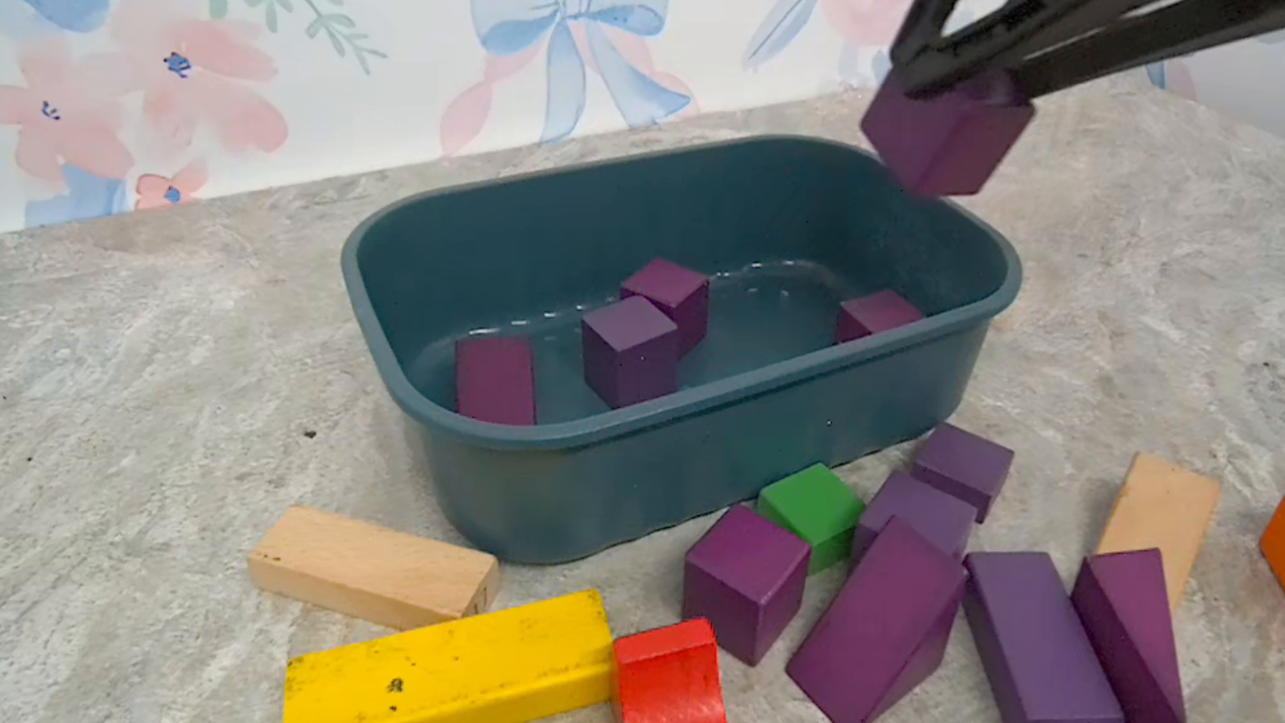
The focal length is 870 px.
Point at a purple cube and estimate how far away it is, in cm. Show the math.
Location: (945, 142)
Endpoints: (885, 80), (999, 163)
Size in the image = √((999 - 885)² + (163 - 80)²) = 141 px
Physical size ≈ 3.6 cm
Distance = focal length · physical size / size in the image = 870 · 3.6 / 141 = 22.2 cm
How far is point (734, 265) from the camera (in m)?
0.433
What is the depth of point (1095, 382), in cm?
39.0
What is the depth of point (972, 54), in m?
0.198
